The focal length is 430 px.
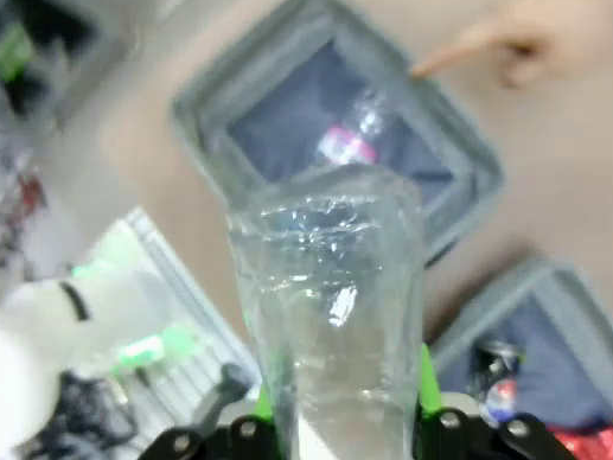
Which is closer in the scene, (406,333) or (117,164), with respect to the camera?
(406,333)

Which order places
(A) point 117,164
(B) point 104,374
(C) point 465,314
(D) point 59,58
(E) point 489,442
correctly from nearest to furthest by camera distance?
(E) point 489,442 → (C) point 465,314 → (A) point 117,164 → (B) point 104,374 → (D) point 59,58

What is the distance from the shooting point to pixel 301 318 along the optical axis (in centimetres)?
10.9

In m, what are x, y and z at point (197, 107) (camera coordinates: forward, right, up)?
(0.465, -0.122, 0.138)

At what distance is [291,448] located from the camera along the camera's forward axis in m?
0.112

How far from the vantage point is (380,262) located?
0.105 m

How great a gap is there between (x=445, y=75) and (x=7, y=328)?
0.507 m

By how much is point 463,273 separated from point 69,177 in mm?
1642

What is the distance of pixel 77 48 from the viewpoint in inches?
55.93

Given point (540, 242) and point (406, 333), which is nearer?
point (406, 333)

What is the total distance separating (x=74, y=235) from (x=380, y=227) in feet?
5.714

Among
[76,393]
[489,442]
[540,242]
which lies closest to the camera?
[489,442]

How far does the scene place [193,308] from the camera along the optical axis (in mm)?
633

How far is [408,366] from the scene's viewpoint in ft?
0.362

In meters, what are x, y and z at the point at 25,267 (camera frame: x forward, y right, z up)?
(1.619, -1.229, -0.140)

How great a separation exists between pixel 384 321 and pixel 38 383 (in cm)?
35.4

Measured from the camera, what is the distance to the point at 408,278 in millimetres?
108

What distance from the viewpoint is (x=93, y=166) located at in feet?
5.135

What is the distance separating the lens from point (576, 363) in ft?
1.282

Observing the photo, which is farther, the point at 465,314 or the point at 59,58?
the point at 59,58

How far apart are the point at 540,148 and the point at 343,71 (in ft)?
0.758

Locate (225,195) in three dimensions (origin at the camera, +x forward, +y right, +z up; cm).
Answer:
(40.7, -7.6, 3.4)

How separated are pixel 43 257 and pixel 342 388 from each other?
6.113 ft
